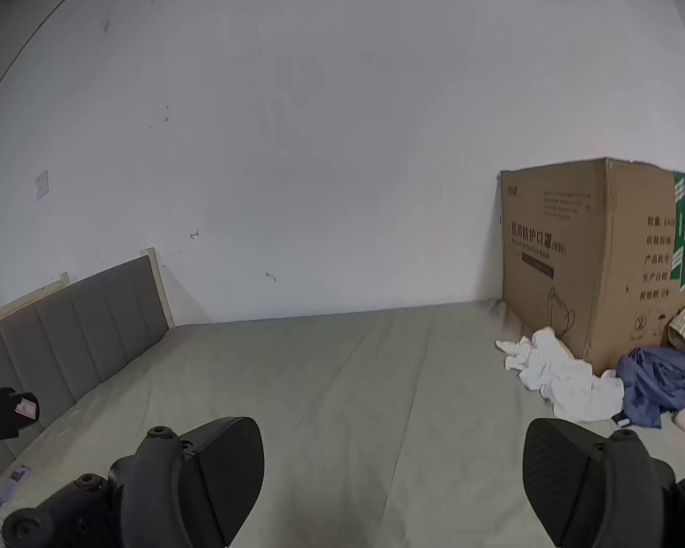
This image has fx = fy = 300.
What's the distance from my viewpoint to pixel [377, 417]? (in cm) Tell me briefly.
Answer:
The z-distance from the camera to pixel [377, 417] is 55.6 centimeters.
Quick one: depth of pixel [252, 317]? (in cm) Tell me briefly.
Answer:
The estimated depth of pixel [252, 317] from the camera is 128.4 centimeters.
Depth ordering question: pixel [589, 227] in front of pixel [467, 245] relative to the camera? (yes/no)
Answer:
yes
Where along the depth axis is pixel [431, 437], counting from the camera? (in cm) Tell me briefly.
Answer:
From the viewpoint of this photo, pixel [431, 437] is 47.0 centimeters away.
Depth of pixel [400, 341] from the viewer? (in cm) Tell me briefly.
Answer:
Pixel [400, 341] is at a depth of 86.5 centimeters.
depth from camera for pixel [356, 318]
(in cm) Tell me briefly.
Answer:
From the lens, pixel [356, 318] is about 108.6 centimeters away.
